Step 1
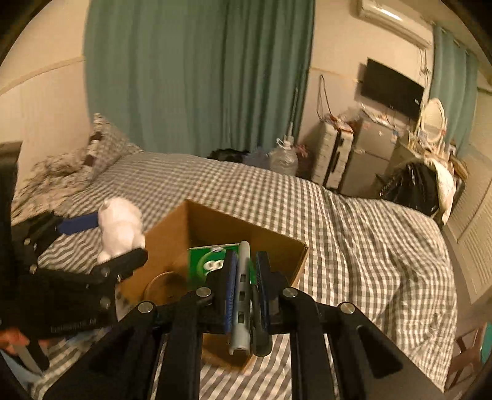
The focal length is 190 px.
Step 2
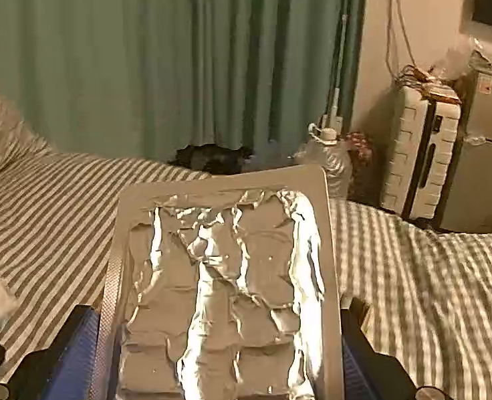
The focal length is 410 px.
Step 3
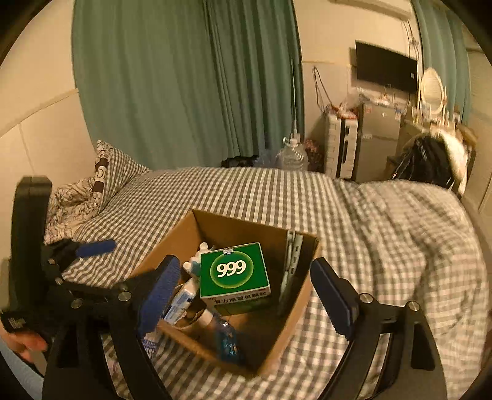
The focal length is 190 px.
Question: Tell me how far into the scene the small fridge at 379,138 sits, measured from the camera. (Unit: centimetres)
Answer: The small fridge at 379,138 is at a depth of 131 cm.

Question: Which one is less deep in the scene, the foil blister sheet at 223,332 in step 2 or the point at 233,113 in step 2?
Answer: Between the foil blister sheet at 223,332 in step 2 and the point at 233,113 in step 2, the one that comes first in depth is the foil blister sheet at 223,332 in step 2.

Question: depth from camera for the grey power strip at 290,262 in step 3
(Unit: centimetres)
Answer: Measured from the camera, the grey power strip at 290,262 in step 3 is 23 cm away.

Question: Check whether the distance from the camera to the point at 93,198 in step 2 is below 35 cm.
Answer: No.

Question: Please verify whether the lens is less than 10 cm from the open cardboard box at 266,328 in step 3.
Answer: No.

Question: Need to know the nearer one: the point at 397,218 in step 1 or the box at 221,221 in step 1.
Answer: Depth-wise, of the point at 397,218 in step 1 and the box at 221,221 in step 1, the nearer is the box at 221,221 in step 1.

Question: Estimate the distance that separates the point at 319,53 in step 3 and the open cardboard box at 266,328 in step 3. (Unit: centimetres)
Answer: Between the point at 319,53 in step 3 and the open cardboard box at 266,328 in step 3, the distance is 214 cm.

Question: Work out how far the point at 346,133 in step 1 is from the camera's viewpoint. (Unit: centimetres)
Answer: The photo places the point at 346,133 in step 1 at a depth of 137 cm.

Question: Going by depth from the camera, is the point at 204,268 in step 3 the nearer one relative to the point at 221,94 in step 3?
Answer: Yes.

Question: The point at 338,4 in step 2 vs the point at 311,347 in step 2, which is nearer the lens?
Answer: Comparing how far the point at 338,4 in step 2 and the point at 311,347 in step 2 are from the camera, the nearer is the point at 311,347 in step 2.

